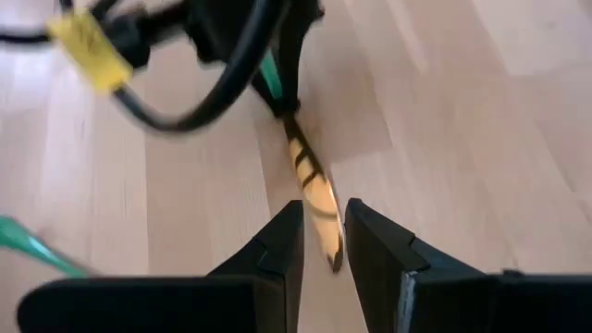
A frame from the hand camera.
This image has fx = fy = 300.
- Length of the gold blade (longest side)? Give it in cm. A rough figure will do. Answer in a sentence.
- I'd guess 11cm.
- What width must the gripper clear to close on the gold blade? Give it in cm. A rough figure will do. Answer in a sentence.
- I'd put it at 2cm.
